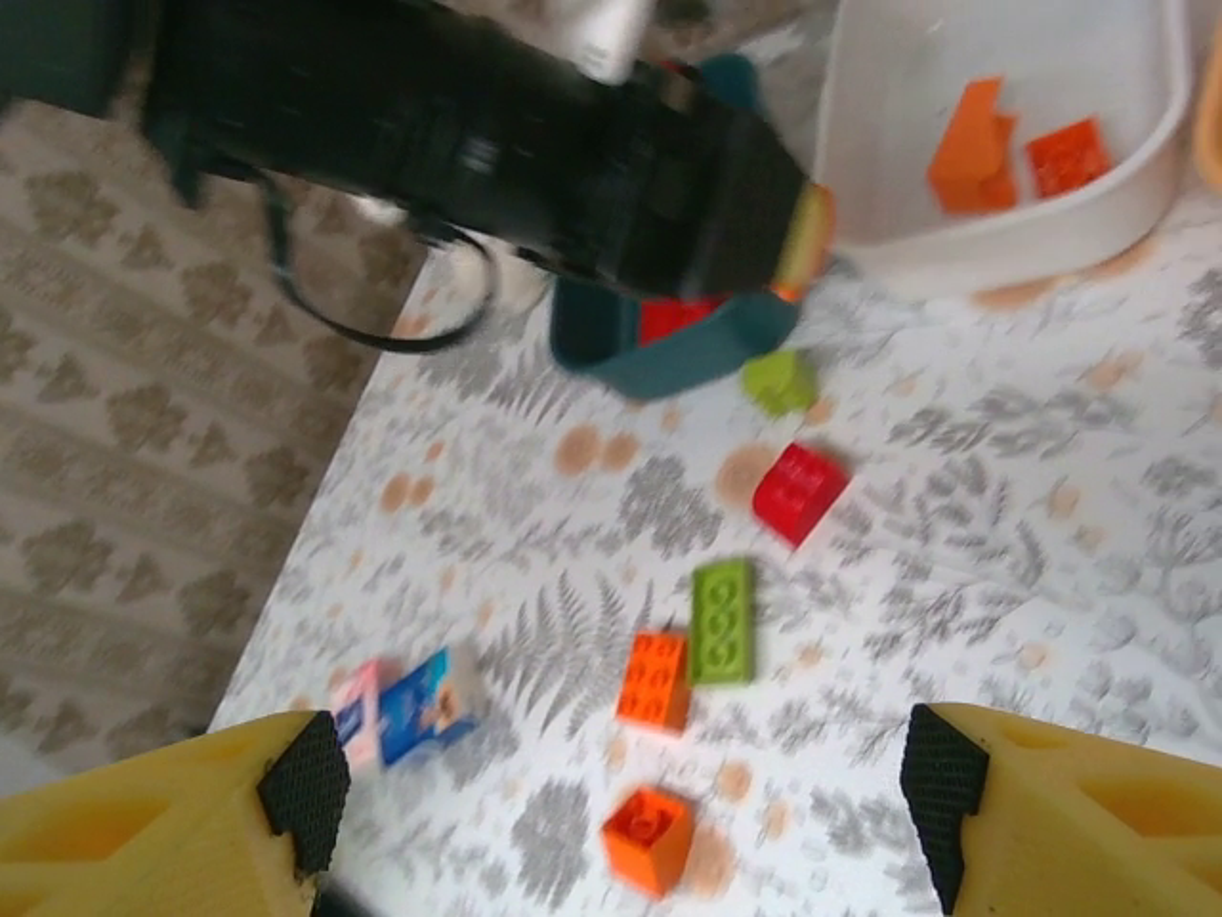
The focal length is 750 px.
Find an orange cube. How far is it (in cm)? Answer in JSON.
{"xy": [646, 837], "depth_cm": 34.4}
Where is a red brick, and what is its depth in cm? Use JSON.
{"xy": [799, 491], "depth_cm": 37.8}
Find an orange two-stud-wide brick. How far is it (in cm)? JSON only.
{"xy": [653, 681], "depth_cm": 38.2}
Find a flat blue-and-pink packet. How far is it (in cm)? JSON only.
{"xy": [407, 703], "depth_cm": 48.4}
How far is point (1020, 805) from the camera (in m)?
0.069
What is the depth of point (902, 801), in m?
0.306
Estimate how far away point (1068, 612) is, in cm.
29.8
